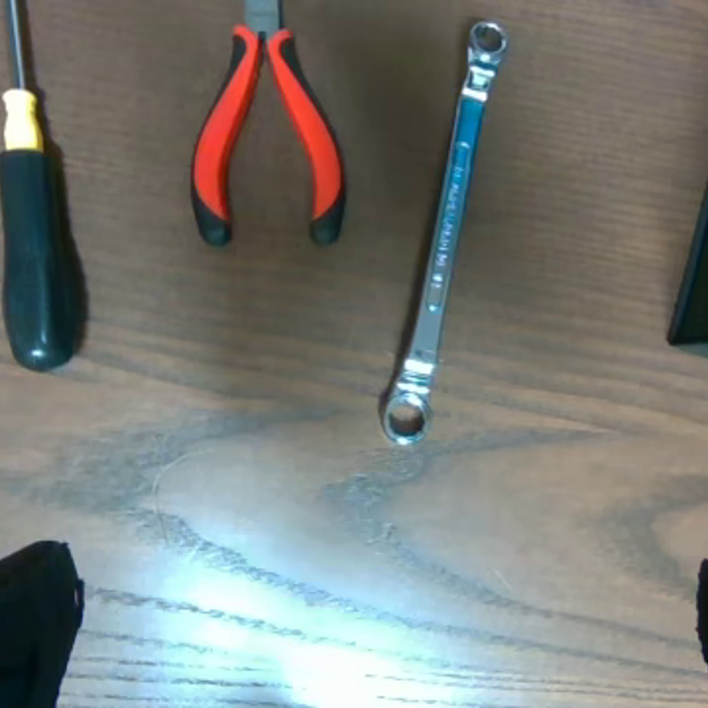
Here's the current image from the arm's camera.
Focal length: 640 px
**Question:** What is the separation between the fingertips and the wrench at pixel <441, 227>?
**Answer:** Roughly 17.1cm.

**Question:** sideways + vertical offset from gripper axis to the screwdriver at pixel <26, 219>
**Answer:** 12.4cm left / 1.9cm up.

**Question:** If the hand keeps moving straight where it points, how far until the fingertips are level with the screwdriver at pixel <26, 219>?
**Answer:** Roughly 14.3cm.

